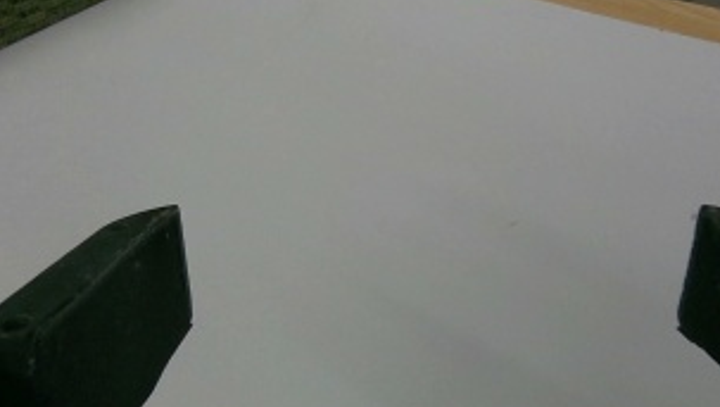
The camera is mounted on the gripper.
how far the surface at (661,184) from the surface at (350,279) 16.7 cm
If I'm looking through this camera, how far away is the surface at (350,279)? 23.6 cm
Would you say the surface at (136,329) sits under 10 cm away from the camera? yep
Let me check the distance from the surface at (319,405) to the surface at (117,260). 14.4 cm
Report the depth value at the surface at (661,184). 25.7 cm
